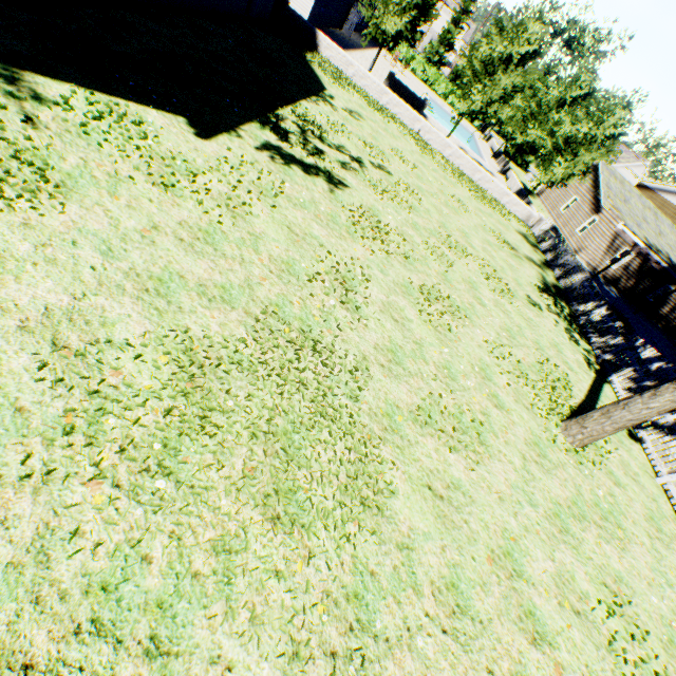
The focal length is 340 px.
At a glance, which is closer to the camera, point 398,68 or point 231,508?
point 231,508

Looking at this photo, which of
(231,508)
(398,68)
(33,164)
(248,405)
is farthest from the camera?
(398,68)

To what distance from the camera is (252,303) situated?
542 cm

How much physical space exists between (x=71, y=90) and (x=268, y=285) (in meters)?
5.00

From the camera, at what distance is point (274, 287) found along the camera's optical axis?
591cm

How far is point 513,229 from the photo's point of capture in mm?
20016

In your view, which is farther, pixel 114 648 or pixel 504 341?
pixel 504 341

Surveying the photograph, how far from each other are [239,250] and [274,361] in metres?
2.29

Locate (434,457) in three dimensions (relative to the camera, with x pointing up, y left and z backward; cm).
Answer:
(-197, -159, -557)

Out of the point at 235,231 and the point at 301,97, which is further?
the point at 301,97

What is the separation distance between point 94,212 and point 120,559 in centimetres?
445

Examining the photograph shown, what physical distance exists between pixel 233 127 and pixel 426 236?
6.61 meters

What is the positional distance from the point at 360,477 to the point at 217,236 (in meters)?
4.59

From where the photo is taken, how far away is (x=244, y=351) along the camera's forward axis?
4.80m

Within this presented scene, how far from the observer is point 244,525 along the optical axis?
3525 millimetres

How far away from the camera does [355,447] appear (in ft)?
15.8

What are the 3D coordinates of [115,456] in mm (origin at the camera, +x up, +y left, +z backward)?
(-1154, 2160, -3283)

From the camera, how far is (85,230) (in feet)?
15.0

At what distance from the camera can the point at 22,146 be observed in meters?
4.83

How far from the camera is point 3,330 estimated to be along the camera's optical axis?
340 centimetres

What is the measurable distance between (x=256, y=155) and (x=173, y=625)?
8.90 m

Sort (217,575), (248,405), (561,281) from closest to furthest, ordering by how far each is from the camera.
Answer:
(217,575), (248,405), (561,281)

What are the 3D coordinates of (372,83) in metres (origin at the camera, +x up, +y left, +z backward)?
(15.10, -2.04, -20.09)
